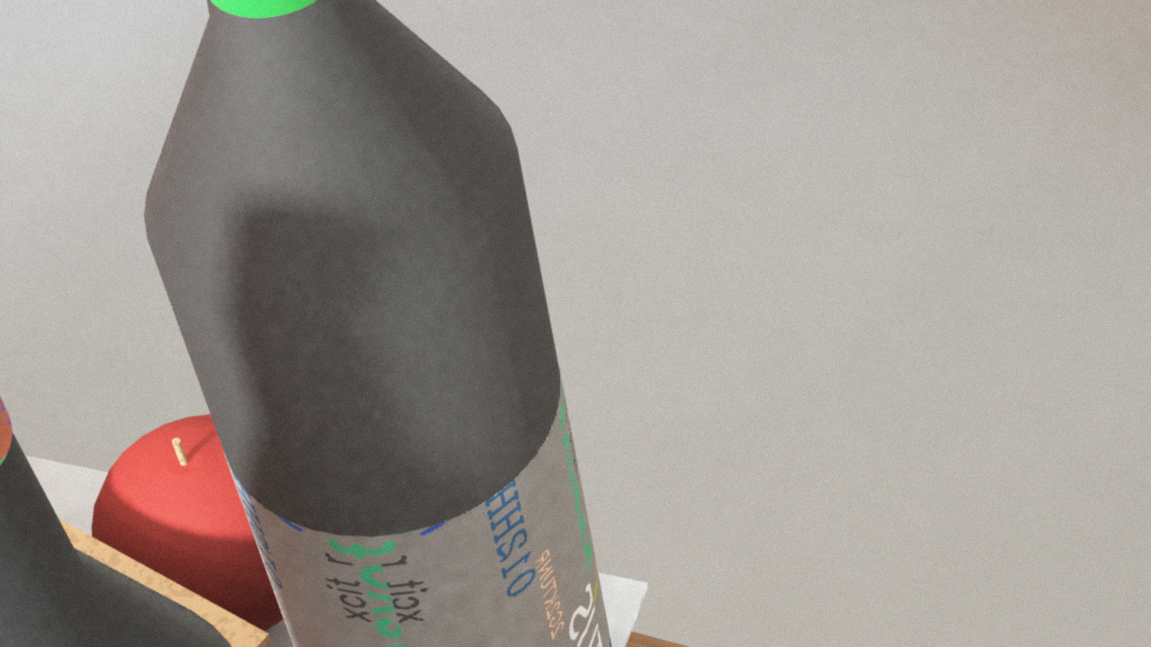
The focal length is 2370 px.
- what is distance between the spot at pixel x=536, y=128 and the spot at pixel x=741, y=346
(Unit: centimeters) Just the number.
= 28
- Does the camera see the spot at pixel x=741, y=346 from a shorter distance than the spot at pixel x=392, y=549? Reply YES or NO.
= NO
- How far does the camera sit from the spot at pixel x=462, y=296? (Unit: centimeters) Just the number.
= 53
- Quick one: depth of the spot at pixel x=732, y=274? (Unit: centimeters) Just the number.
= 167
- what is distance between the spot at pixel x=392, y=549 and the spot at pixel x=969, y=73
(Unit: centimeters) Just the number.
= 127
- Checking: how far is the spot at pixel x=969, y=73 from my camera right now? (Unit: centimeters) Just the number.
= 178
- Find the real distance, not the image one, between the spot at pixel x=732, y=274 and the spot at pixel x=513, y=553. (Unit: centimeters) Just the number.
= 108
